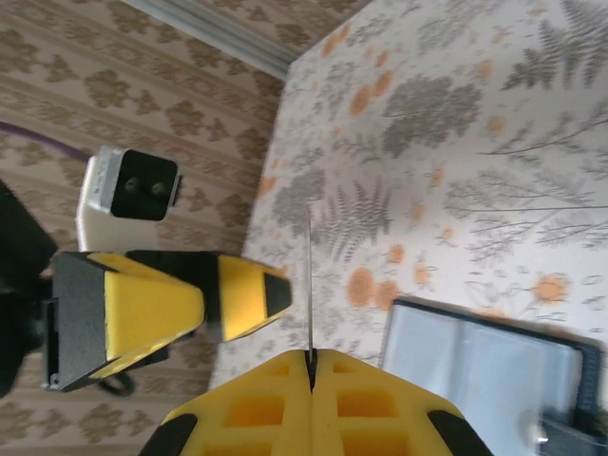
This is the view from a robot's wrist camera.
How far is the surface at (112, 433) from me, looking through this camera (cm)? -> 65.0 cm
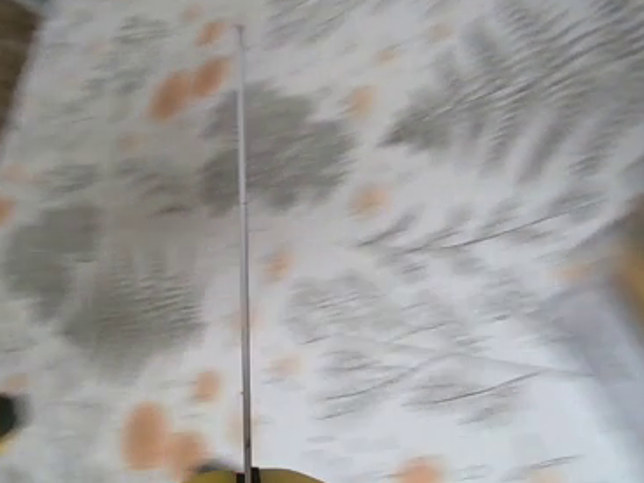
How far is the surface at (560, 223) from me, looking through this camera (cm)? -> 28.0 cm
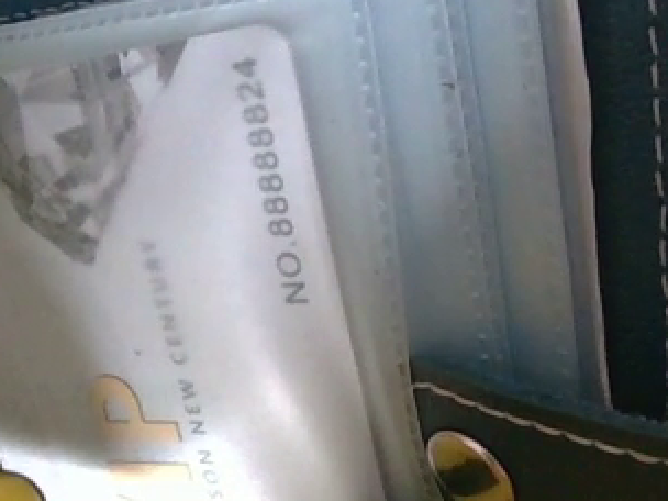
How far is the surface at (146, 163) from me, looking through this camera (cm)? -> 9.0 cm
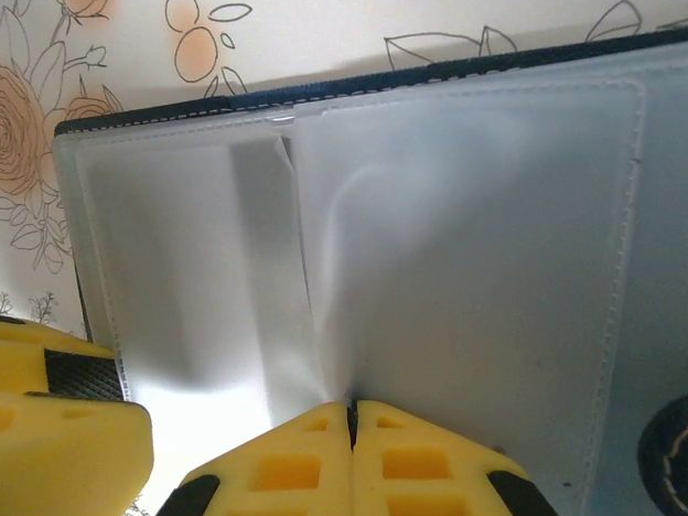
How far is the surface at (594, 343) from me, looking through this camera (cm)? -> 7.1 cm
